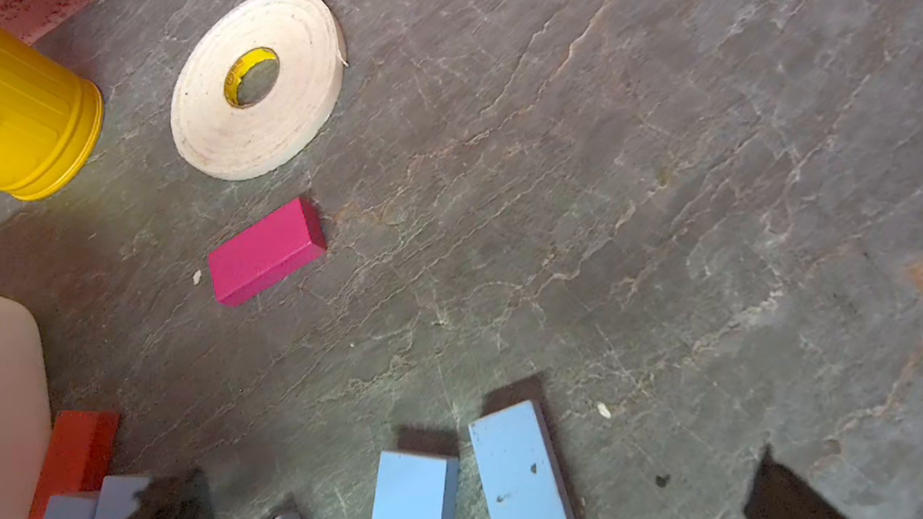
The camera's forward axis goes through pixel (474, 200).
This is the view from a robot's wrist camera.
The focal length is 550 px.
Question: Tell me the x, y, z offset in m from the gripper's fingertips to the tape roll, along camera axes x right, y down, z forward.
Answer: -0.139, -0.078, 0.233

